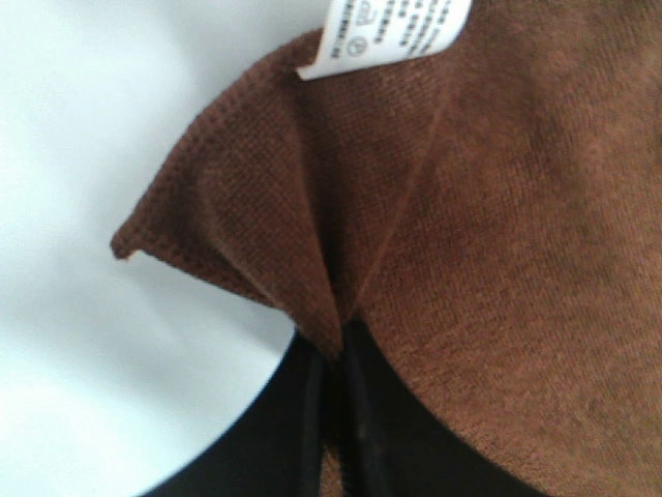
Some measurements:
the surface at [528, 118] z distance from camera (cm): 12.1
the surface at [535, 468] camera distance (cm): 14.7
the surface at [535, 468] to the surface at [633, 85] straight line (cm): 10.6
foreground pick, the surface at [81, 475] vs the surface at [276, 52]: surface at [276, 52]
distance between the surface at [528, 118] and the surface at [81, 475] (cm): 14.5
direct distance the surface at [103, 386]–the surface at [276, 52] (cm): 9.2
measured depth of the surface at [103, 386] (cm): 13.0
